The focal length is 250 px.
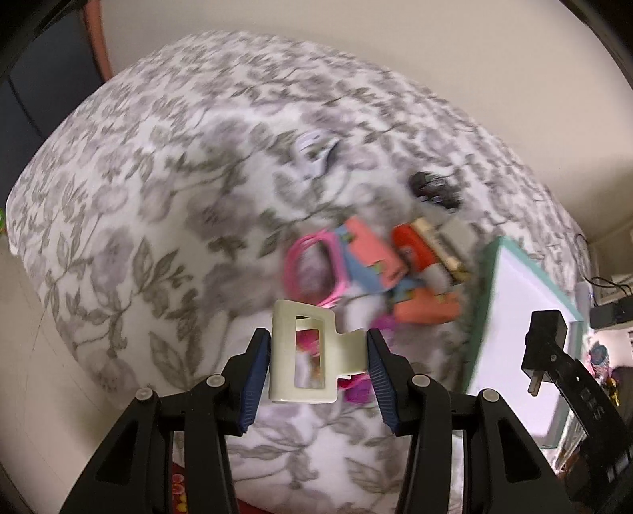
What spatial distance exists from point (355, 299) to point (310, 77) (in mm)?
369

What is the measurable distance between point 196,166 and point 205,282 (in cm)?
13.7

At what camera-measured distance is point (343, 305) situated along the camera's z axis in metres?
0.209

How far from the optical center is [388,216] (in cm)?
25.0

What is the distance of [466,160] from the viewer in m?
0.315

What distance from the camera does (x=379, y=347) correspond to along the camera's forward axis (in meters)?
0.094

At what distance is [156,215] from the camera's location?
0.698 feet

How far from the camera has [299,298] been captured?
20.5 cm

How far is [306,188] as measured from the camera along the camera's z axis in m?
0.247

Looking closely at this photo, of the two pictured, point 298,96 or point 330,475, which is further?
point 298,96

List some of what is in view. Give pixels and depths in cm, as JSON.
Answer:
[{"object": "floral cloth", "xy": [156, 205], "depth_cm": 21.7}, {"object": "pink watch", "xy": [316, 269], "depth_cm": 21.7}, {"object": "black toy car", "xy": [432, 189], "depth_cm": 24.9}]

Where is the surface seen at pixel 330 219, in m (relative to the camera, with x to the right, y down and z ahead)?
(0.014, -0.037, 0.238)

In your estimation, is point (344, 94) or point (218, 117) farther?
point (344, 94)

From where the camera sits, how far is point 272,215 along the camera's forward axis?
23.0 centimetres

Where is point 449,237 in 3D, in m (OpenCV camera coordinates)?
(0.135, -0.022, 0.224)

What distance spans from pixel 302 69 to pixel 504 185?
405mm

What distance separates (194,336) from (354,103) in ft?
1.205

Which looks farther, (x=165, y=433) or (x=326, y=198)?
(x=326, y=198)
